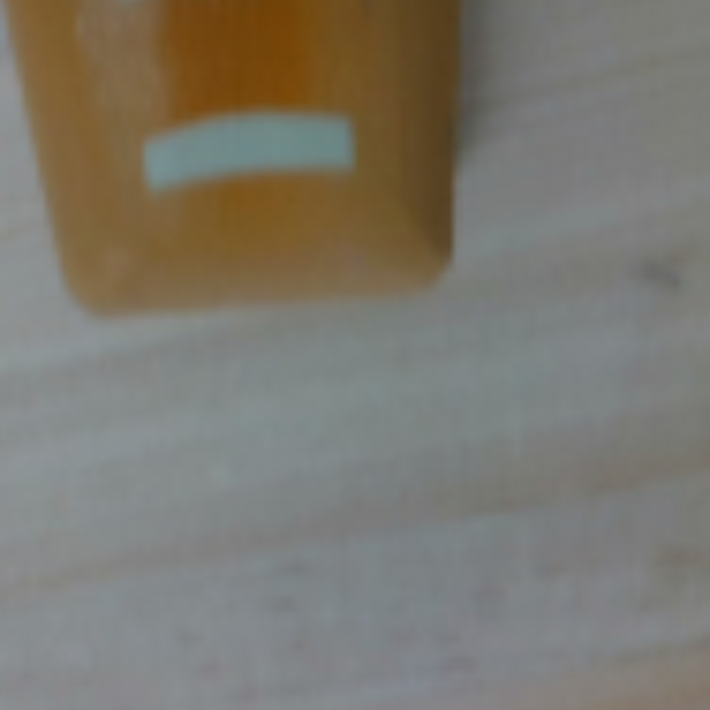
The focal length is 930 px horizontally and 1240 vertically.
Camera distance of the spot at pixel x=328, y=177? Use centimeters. 9.6 cm
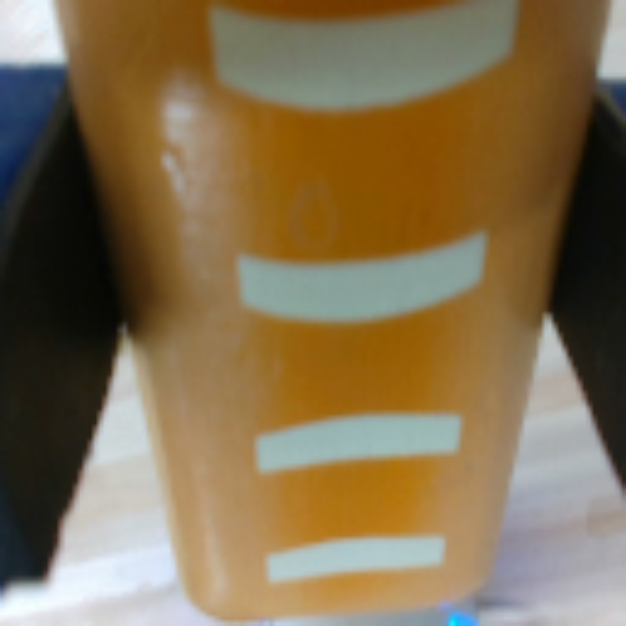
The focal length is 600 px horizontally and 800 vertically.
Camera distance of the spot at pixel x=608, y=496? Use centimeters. 37.5 cm
